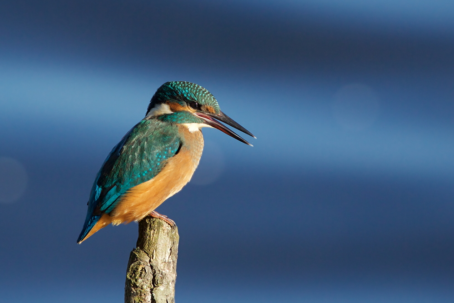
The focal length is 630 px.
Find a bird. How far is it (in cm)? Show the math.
Position in the image: (155, 156)
Edges: (78, 242), (210, 93)
Span in the image = sqrt((210 - 78)^2 + (242 - 93)^2) = 199 px
Real span ≈ 13.4 cm
Distance = focal length * real span / span in the image = 630 * 13.4 / 199 = 42.4 cm
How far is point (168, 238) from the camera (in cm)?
39.4
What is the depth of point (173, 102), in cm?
45.0
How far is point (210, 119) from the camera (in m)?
0.446
